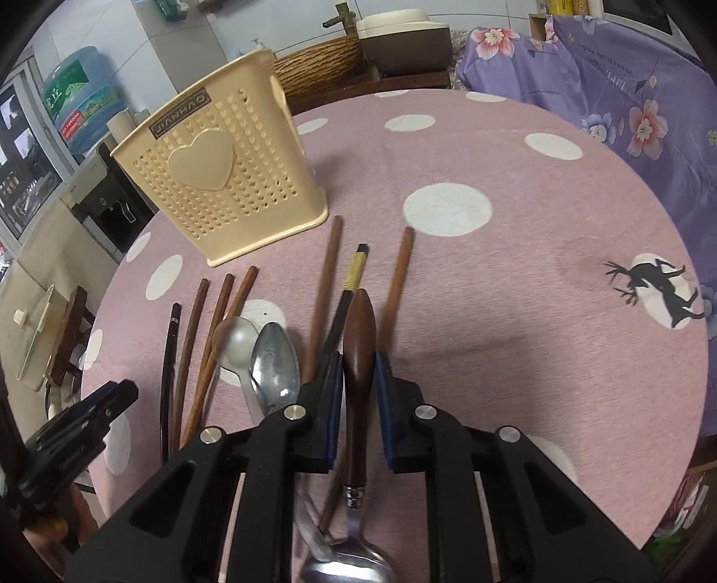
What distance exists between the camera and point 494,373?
12.6cm

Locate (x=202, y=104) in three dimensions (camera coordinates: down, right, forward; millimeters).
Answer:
(-123, -104, 130)

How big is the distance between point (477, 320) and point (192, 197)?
227 millimetres

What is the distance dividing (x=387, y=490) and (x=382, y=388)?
0.06 metres

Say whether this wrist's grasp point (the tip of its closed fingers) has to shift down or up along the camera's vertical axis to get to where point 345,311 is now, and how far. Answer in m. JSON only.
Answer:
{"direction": "up", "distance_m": 0.023}

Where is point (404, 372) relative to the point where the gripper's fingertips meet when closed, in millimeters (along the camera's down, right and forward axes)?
(8, 24, 12)

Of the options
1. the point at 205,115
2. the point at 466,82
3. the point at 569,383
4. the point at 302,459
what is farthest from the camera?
the point at 466,82

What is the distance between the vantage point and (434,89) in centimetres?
40.4

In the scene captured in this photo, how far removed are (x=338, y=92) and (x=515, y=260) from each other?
667mm

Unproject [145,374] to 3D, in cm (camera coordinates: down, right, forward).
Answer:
(8.0, -20.2, 19.4)

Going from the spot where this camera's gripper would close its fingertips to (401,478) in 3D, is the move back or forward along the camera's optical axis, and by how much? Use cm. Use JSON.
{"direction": "back", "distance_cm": 2.0}

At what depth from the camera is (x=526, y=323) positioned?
0.14 m

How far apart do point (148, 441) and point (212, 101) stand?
26.2 cm

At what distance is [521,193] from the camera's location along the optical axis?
194mm

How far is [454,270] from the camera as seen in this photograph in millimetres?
170

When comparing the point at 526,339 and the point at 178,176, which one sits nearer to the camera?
the point at 526,339

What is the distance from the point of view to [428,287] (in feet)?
0.55

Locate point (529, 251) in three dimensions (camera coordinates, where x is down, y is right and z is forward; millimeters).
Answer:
(-26, 116, 161)

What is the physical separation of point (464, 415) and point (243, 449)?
102 millimetres

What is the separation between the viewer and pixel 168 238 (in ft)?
1.11

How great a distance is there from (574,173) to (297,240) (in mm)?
278

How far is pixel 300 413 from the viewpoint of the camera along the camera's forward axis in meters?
0.08

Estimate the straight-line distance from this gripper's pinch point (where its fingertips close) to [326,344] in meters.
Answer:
0.04

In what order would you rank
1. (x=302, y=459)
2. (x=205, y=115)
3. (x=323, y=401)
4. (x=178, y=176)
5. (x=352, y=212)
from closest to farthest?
(x=302, y=459) < (x=323, y=401) < (x=205, y=115) < (x=178, y=176) < (x=352, y=212)

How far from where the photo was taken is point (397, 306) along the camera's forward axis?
0.545 feet

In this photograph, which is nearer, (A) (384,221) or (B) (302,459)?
(B) (302,459)

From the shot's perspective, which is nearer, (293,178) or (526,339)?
(526,339)
